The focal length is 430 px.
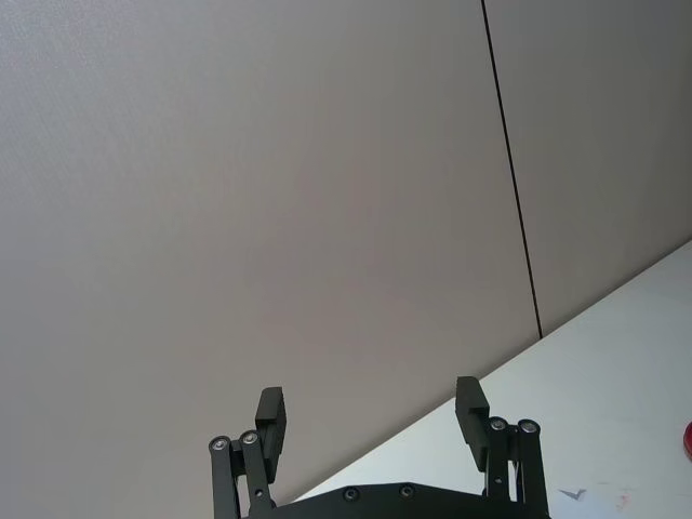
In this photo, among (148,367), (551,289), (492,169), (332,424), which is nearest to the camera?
(148,367)

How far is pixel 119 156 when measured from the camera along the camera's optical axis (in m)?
0.295

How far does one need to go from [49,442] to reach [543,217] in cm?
50.6

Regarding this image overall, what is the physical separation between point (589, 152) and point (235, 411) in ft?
1.596

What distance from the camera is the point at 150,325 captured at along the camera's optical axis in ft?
1.044

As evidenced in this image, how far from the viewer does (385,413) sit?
423 mm

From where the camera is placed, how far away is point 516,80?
445 mm

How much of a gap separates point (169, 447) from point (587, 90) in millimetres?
568

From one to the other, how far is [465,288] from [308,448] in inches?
8.74

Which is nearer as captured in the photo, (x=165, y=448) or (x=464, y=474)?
(x=165, y=448)

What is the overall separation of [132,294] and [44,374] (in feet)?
0.253

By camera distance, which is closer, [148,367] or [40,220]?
[40,220]

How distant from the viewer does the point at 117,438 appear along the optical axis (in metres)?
0.317

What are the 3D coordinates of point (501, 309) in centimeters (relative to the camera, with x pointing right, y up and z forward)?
(17.2, -6.4, 47.6)

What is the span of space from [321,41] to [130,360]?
29.2cm

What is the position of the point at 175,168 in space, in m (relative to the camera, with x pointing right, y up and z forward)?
(-0.126, 0.062, 0.312)

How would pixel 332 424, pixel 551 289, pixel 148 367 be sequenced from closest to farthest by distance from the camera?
pixel 148 367 < pixel 332 424 < pixel 551 289

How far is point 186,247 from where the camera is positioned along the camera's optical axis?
32.2 cm

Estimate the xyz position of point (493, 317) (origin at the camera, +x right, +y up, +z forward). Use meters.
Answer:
(0.162, -0.071, 0.472)

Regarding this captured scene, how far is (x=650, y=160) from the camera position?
565 mm

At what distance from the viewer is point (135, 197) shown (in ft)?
0.992

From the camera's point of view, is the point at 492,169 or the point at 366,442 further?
the point at 492,169

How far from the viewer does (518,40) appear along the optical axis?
439 millimetres
